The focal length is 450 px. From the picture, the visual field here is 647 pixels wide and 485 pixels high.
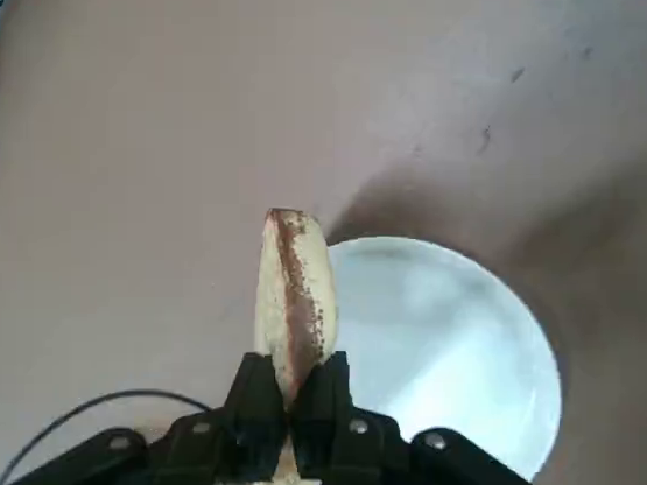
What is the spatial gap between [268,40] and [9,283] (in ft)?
1.147

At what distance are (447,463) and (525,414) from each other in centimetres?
19.6

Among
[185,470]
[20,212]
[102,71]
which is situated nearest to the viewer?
[185,470]

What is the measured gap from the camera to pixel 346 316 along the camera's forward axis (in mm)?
285

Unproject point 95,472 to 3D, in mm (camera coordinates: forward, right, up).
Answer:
(89, -45, -46)

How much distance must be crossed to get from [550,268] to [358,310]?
0.366ft

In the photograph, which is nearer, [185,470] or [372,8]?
[185,470]

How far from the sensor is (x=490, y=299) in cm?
24.8

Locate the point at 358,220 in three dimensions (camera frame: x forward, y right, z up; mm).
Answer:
(280, 22, 13)

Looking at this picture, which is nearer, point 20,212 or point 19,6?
point 19,6

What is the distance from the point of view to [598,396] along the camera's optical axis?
9.84 inches

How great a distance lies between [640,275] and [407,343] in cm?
12.8

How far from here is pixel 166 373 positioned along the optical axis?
377 mm

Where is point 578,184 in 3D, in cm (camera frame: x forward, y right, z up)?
(22.9, 13.1, 3.0)

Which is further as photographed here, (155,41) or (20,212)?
(20,212)

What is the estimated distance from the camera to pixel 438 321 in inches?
10.45

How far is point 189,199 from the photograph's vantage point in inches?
12.84

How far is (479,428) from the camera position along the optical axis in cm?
27.3

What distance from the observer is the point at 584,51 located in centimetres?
21.5

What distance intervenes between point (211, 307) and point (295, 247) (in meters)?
0.224

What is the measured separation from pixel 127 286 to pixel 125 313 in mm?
25

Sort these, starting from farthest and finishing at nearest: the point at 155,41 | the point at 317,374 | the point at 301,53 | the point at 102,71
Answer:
the point at 102,71 > the point at 155,41 > the point at 301,53 > the point at 317,374

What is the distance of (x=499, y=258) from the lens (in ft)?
0.830
